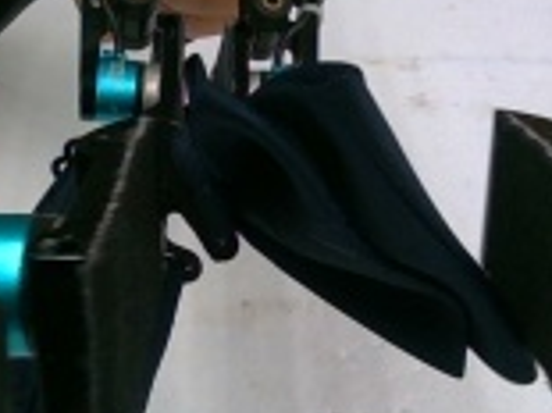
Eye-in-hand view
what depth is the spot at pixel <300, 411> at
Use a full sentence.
In camera coordinates, the spot at pixel <300, 411> has a depth of 28.8 cm.
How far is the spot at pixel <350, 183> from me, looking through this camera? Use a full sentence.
The camera is separated from the spot at pixel <350, 183> by 13.0 cm.
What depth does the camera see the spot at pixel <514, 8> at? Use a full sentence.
The spot at pixel <514, 8> lies at roughly 51.3 cm from the camera.
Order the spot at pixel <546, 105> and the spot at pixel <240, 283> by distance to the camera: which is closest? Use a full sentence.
Looking at the spot at pixel <546, 105> and the spot at pixel <240, 283>, the camera sits closer to the spot at pixel <240, 283>.
